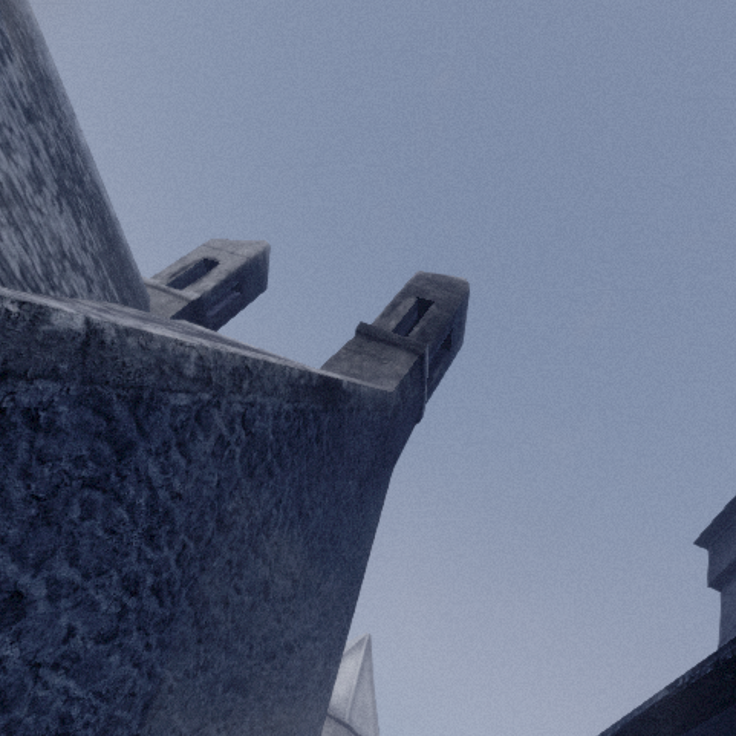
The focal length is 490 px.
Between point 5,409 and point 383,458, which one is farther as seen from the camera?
point 383,458

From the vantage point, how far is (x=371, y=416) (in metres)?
6.79

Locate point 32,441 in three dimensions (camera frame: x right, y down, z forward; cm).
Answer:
(-155, 34, 224)

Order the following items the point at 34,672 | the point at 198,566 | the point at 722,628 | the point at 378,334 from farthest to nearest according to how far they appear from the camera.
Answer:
the point at 722,628 > the point at 378,334 > the point at 198,566 > the point at 34,672

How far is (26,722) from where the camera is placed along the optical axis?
289 cm

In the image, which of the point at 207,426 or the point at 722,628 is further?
the point at 722,628

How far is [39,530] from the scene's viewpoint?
2453 millimetres

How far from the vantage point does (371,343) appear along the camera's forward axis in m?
8.66

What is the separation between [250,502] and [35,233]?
3957mm

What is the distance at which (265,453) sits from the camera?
436 cm

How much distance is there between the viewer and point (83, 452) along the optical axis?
253cm

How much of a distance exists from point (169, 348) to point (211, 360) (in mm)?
422

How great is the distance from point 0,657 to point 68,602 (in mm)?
365

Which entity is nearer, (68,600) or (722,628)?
(68,600)

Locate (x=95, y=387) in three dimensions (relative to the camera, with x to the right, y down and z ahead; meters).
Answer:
(-1.38, 0.10, 2.45)

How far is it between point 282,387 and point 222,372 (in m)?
0.88

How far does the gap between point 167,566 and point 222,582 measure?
1.04 metres

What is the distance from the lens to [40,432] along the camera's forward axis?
2.26 m

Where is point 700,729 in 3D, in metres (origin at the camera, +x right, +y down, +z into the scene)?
(4.48, 4.88, 6.79)

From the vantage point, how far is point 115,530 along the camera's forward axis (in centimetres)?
296

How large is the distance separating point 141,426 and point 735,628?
1580cm

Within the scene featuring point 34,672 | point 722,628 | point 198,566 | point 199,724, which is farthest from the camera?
point 722,628

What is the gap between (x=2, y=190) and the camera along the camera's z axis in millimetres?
4848
